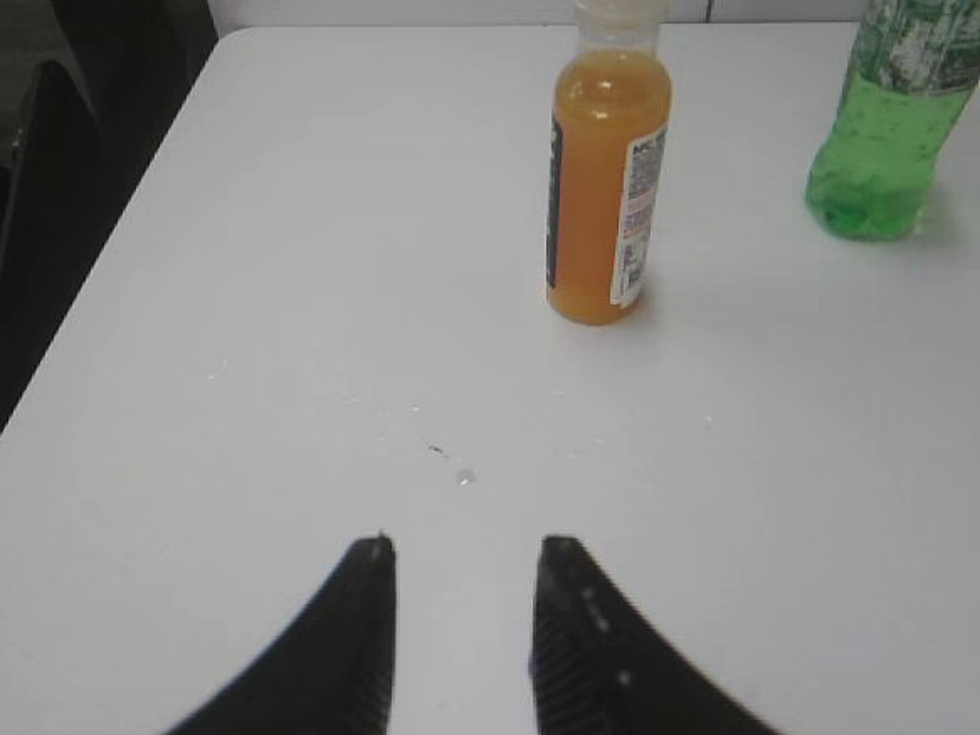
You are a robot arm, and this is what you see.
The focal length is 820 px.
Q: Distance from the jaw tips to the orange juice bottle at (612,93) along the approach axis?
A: roughly 262mm
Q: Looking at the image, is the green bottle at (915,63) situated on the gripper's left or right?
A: right
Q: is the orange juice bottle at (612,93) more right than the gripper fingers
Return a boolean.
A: true
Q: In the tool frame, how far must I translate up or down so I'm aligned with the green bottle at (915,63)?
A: up by 75mm
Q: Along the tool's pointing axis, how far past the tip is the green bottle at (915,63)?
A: roughly 315mm
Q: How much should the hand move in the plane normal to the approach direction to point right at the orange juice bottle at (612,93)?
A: right by 65mm, up by 63mm
